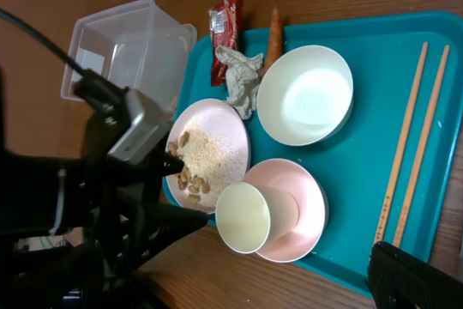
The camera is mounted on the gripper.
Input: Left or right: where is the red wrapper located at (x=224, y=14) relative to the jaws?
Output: left
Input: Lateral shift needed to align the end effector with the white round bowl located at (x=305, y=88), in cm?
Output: right 8.8
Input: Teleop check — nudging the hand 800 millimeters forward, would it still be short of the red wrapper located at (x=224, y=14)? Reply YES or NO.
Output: NO.
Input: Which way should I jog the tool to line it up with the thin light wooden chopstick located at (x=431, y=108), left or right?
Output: right
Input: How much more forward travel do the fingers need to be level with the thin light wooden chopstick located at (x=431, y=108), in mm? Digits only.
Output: 203
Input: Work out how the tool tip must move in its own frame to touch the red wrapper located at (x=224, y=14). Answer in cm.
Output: left 2.1, then up 8.9, then forward 41.1
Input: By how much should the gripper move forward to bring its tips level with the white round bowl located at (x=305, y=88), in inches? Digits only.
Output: 11.3
